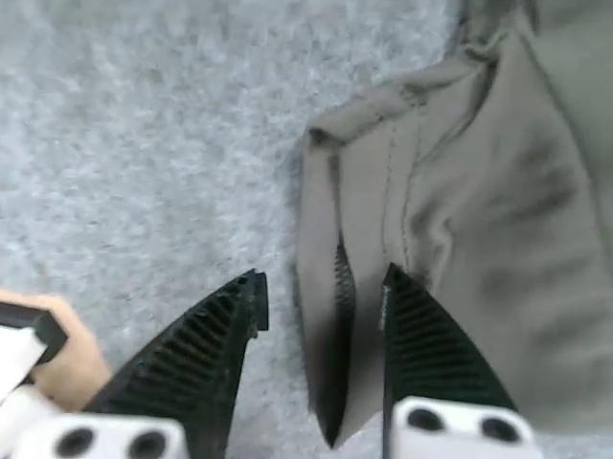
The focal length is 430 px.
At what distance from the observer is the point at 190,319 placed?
106mm

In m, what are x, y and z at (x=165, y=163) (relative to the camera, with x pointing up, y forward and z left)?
(0.017, 0.121, 0.037)

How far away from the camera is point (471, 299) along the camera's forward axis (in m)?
0.134

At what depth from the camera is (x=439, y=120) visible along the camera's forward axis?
0.110 metres

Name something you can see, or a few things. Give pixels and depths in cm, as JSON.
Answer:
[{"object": "olive shirt", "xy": [479, 211], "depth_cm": 12.4}]

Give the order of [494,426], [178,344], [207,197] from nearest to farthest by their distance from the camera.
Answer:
1. [494,426]
2. [178,344]
3. [207,197]

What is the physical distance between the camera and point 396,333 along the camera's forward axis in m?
0.100

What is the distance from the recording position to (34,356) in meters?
0.141

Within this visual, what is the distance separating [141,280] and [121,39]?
0.072 m

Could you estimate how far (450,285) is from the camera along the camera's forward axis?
133mm

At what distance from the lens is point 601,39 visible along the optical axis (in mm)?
103

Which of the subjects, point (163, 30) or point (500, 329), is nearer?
point (163, 30)

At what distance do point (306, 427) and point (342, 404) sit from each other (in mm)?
25

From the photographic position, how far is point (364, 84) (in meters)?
0.110

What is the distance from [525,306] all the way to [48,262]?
147mm

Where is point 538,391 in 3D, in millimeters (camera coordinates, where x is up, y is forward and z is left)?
(-53, 138, -75)

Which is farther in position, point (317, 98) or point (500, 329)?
point (500, 329)
